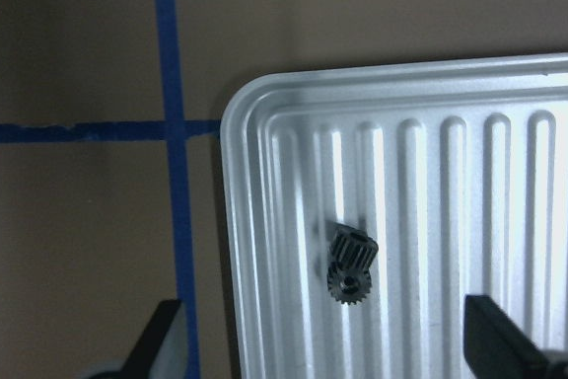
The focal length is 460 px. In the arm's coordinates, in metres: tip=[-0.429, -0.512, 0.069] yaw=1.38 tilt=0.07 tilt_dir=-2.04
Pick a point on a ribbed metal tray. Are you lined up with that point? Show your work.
Ribbed metal tray: pixel (461, 162)
Where the gripper would land: (321, 243)
Gap right in the image ≈ 0.068 m
Gap up in the image ≈ 0.041 m
Image right, in the arm's axes = (cos(yaw), sin(yaw)) = (cos(1.38), sin(1.38)) = (0.190, 0.982)
Image up, in the arm's axes = (-sin(yaw), cos(yaw)) = (-0.982, 0.190)
Move = gap right × image right + gap up × image up = 0.068 × (0.190, 0.982) + 0.041 × (-0.982, 0.190) = (-0.027, 0.075) m
Target = tip + move = (-0.429, -0.512) + (-0.027, 0.075) = (-0.456, -0.437) m
Distance to move = √((-0.027)² + 0.075²) = 0.080 m
Lined up (within 0.02 m)? 0.080 ≥ 0.02, so no
